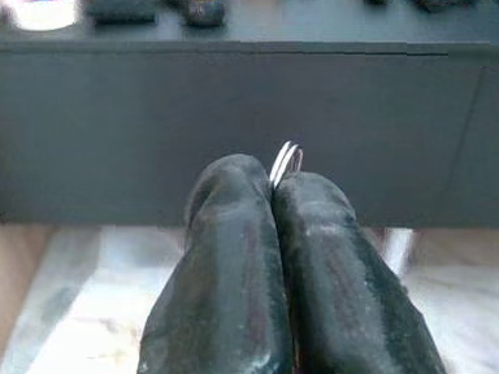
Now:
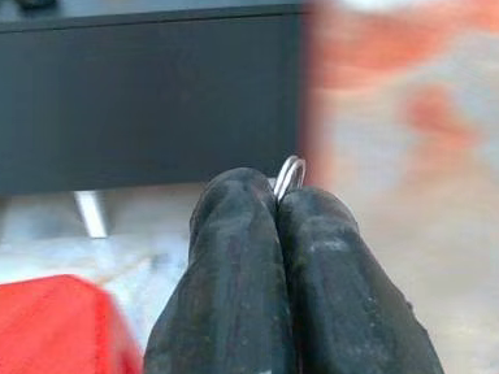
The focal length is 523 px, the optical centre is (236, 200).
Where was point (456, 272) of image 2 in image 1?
out of view
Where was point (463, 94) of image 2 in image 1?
out of view
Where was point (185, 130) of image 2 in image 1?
[342, 172]
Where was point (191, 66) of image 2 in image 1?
[368, 104]
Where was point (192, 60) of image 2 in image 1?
[371, 97]
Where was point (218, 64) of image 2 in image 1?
[399, 103]
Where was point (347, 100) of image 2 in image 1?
out of view
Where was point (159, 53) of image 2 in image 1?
[335, 87]
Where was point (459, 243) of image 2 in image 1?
out of view
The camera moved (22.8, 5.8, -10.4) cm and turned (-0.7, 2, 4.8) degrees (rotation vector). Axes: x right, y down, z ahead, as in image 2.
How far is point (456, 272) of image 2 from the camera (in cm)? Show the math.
Match in image 1: out of view, so can't triangulate
Estimated depth ≈ 26.8 cm
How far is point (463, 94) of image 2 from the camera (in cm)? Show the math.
Match in image 1: out of view, so can't triangulate
Estimated depth ≈ 20.5 cm
